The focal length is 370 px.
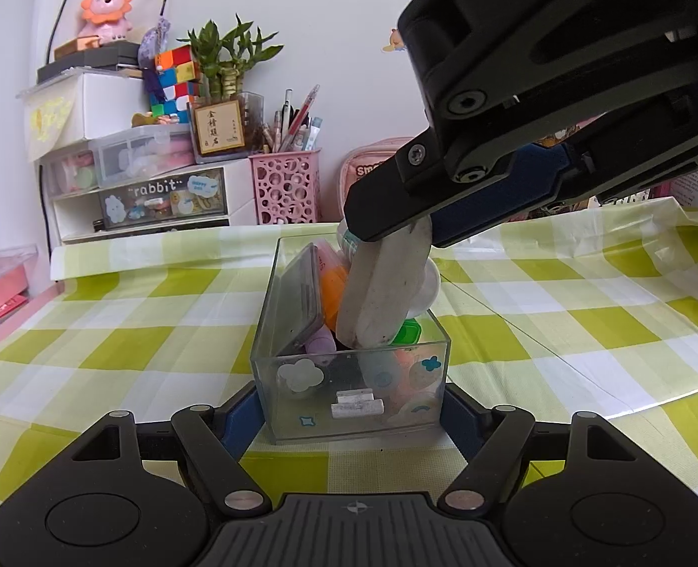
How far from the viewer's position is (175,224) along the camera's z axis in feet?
1.10

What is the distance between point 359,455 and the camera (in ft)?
0.44

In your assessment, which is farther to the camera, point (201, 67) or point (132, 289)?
point (201, 67)

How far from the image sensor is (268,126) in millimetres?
438

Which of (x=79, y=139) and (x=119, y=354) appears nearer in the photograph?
(x=119, y=354)

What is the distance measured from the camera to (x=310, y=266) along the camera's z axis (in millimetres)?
204

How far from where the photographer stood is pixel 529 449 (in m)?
0.08

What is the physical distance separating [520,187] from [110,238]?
1.284 ft

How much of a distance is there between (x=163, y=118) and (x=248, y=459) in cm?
35.8

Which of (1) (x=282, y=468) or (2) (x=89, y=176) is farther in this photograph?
(2) (x=89, y=176)

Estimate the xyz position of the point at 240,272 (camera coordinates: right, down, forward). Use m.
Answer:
(-0.099, -0.011, 0.333)

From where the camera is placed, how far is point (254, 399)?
5.06 inches

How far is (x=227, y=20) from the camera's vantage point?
0.38 metres

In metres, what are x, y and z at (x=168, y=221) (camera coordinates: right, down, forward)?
(-0.178, -0.063, 0.335)

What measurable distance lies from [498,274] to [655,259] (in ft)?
0.65

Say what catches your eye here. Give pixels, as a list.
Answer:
- dirty white eraser (382, 291)
- clear plastic box (352, 391)

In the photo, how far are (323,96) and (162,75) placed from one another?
0.21 m

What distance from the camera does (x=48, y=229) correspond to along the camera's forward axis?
332 millimetres
